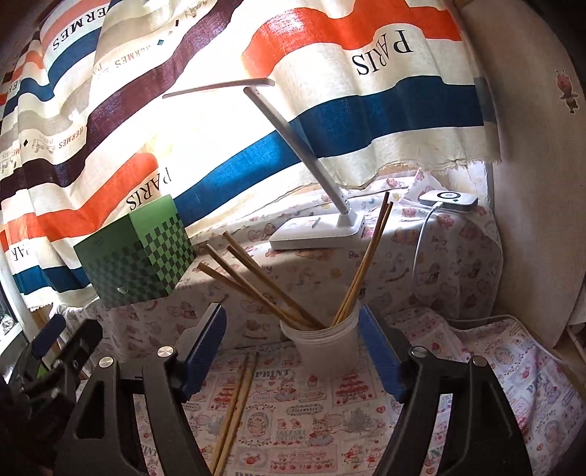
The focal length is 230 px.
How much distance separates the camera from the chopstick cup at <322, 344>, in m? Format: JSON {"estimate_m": 0.221}
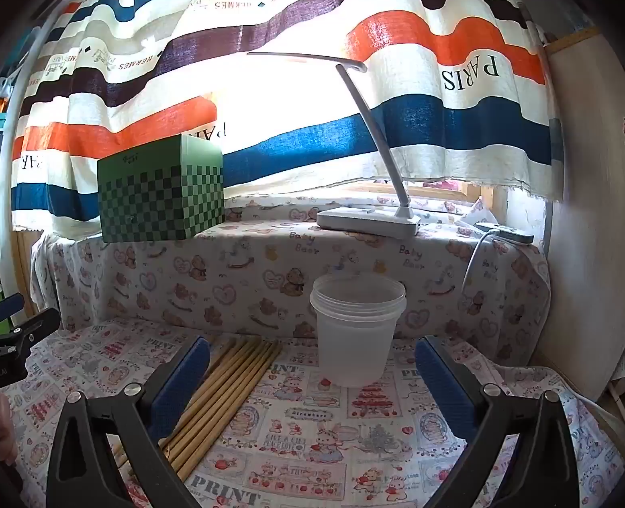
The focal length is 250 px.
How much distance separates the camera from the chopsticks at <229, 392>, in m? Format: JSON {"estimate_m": 0.214}
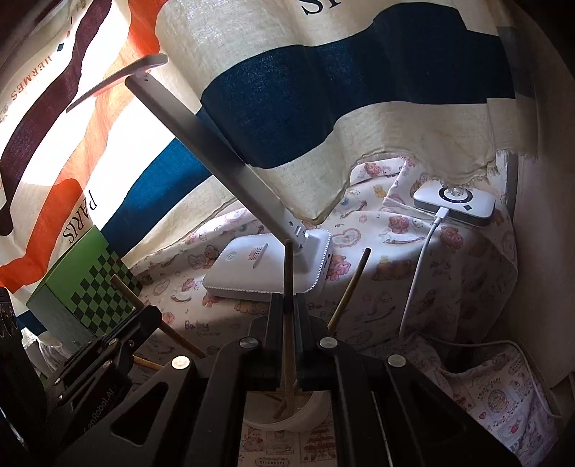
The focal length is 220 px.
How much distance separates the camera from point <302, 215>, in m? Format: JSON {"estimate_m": 0.148}
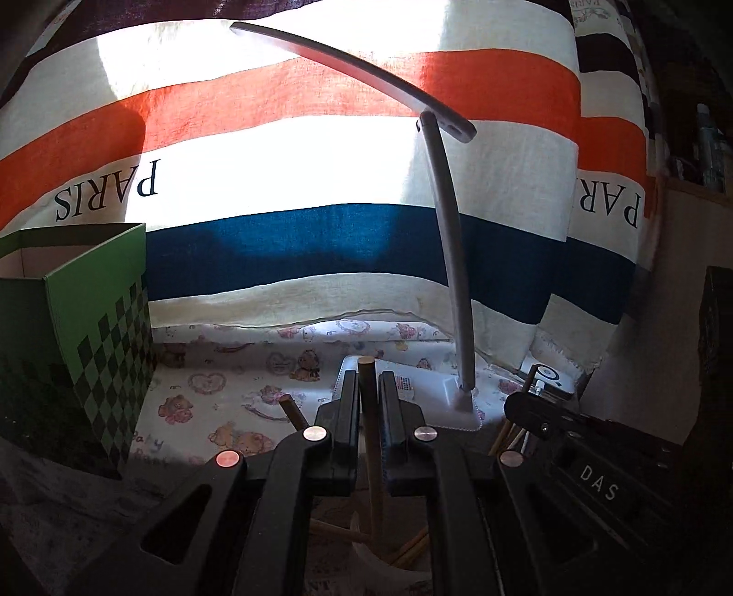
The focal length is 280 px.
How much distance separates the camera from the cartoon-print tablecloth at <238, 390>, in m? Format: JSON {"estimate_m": 0.216}
